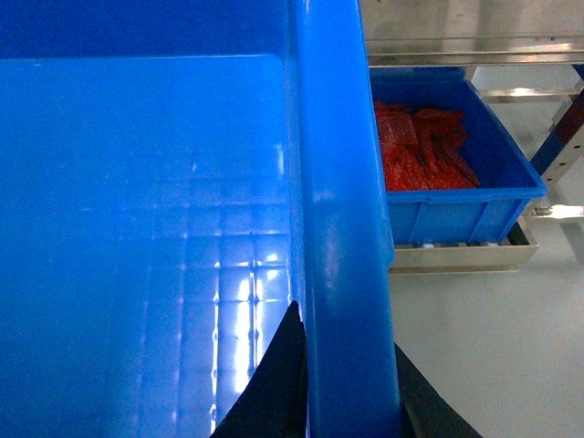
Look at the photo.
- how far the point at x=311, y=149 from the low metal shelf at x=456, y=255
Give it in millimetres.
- 900 mm
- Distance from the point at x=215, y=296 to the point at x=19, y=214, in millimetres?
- 143 mm
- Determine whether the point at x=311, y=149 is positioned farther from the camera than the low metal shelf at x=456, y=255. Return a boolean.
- false
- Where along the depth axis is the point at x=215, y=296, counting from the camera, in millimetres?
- 228 mm
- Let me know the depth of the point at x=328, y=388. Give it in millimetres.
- 66 mm
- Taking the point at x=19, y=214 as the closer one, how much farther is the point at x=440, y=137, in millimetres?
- 701 mm
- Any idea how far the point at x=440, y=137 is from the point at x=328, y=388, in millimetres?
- 982 mm
